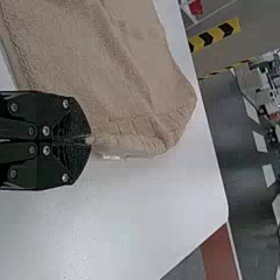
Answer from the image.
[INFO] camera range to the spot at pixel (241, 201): 3.64 metres.
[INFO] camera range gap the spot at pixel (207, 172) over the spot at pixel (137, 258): 0.21 metres.
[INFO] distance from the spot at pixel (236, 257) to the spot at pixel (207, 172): 2.97 metres.
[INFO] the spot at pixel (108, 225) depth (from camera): 0.27 metres.
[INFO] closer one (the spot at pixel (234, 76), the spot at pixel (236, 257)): The spot at pixel (236, 257).
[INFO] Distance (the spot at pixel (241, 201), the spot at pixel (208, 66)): 2.13 metres.
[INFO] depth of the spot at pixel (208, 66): 2.67 metres.
